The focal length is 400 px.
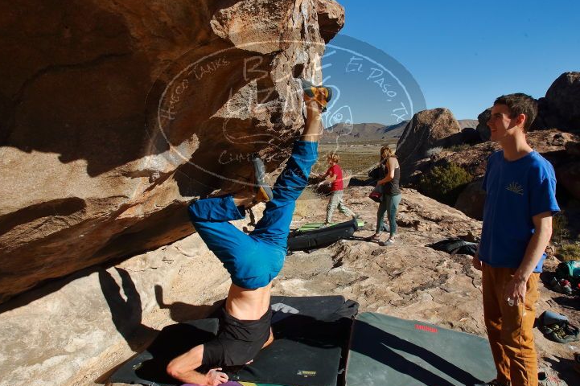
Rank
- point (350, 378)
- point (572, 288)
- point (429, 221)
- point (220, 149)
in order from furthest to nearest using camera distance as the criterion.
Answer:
1. point (429, 221)
2. point (572, 288)
3. point (220, 149)
4. point (350, 378)

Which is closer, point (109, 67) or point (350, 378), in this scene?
point (109, 67)

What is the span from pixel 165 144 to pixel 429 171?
52.6 feet

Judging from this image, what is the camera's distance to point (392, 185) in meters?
6.36

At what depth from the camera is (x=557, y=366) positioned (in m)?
3.19

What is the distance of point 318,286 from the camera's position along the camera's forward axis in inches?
191

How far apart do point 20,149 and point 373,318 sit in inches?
118

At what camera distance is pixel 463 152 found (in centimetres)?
1698

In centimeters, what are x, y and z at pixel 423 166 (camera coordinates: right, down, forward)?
(618, -124, 1840)

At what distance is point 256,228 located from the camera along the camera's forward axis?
2980mm

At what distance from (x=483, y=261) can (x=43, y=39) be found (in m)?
2.88

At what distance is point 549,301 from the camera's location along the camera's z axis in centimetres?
452

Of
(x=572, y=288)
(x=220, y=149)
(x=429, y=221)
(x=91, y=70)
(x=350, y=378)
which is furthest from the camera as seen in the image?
(x=429, y=221)

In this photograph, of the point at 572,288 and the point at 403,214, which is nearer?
the point at 572,288

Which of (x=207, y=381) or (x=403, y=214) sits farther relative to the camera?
(x=403, y=214)

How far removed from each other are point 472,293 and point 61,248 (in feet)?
13.5

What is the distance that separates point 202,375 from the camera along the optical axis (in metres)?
2.61

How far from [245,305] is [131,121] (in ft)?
4.82

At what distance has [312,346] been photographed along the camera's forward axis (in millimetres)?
3086

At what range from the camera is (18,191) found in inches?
81.6

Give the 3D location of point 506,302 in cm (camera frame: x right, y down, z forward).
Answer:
(124, 63, 228)

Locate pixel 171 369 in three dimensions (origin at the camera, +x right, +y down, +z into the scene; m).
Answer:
(-0.78, 1.17, 2.58)

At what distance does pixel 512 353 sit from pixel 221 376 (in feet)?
5.90
